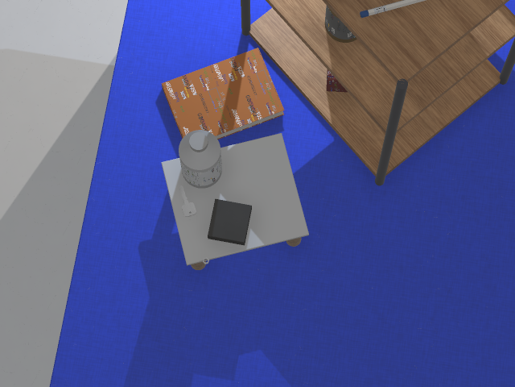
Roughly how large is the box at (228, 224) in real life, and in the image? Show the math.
Real size ≈ 6.8 cm
Opposite edges: (225, 241), (233, 202)
Size in pixels = √((233 - 225)² + (241 - 202)²) = 40 px
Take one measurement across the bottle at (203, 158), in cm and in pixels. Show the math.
Real size ≈ 6.7 cm
Opposite edges: (180, 162), (220, 156)
Size in pixels = √((220 - 180)² + (162 - 156)²) = 40 px
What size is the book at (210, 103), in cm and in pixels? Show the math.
Real size ≈ 18.4 cm
Opposite edges: (174, 117), (271, 80)
Size in pixels = √((271 - 174)² + (117 - 80)²) = 104 px
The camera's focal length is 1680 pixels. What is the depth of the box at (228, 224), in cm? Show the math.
Depth = focal length × real size / size in pixels = 1680 × 6.8 / 40 = 285.6 cm
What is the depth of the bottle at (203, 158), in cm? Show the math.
Depth = focal length × real size / size in pixels = 1680 × 6.7 / 40 = 281.4 cm
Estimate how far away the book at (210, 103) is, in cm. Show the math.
Depth = focal length × real size / size in pixels = 1680 × 18.4 / 104 = 297.2 cm
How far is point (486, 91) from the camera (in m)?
2.979
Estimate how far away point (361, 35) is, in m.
2.481
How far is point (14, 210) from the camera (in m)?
3.908
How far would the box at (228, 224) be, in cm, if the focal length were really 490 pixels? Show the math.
Depth = focal length × real size / size in pixels = 490 × 6.8 / 40 = 83.3 cm
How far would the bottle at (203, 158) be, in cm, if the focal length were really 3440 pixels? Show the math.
Depth = focal length × real size / size in pixels = 3440 × 6.7 / 40 = 576.2 cm
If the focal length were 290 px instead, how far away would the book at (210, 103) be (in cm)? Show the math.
Depth = focal length × real size / size in pixels = 290 × 18.4 / 104 = 51.3 cm
